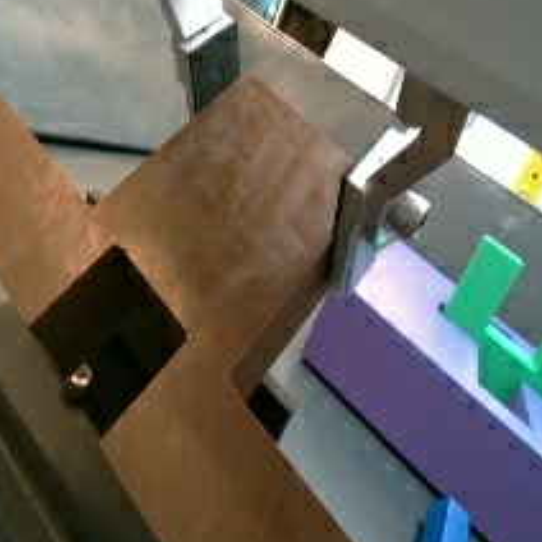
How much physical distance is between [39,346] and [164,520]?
0.109m

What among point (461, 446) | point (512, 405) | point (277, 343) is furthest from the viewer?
point (512, 405)

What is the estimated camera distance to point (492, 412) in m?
0.226

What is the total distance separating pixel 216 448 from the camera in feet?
0.296

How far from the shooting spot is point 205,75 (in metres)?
0.135

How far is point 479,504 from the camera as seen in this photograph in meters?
0.232

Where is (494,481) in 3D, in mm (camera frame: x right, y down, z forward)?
(127, 90, 227)

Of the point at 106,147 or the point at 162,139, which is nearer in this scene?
the point at 106,147

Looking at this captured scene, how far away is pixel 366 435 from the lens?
0.254 meters

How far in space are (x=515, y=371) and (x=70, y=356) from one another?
311 mm

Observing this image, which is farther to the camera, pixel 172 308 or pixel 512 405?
pixel 512 405

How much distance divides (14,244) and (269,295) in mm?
74

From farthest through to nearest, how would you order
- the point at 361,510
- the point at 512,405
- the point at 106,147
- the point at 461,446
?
the point at 106,147, the point at 512,405, the point at 461,446, the point at 361,510

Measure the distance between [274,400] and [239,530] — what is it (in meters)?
0.062

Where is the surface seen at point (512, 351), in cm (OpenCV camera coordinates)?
(18.4, 4.6, 30.8)

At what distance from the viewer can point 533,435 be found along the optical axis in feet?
0.757

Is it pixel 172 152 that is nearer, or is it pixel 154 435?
pixel 154 435

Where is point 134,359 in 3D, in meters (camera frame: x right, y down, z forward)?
(-0.063, 0.031, 0.181)

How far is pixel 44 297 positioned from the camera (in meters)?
0.104

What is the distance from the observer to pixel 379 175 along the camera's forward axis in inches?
3.98

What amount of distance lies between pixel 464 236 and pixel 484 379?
0.229m

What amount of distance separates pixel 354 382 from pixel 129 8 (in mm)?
362

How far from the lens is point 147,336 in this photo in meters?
0.171
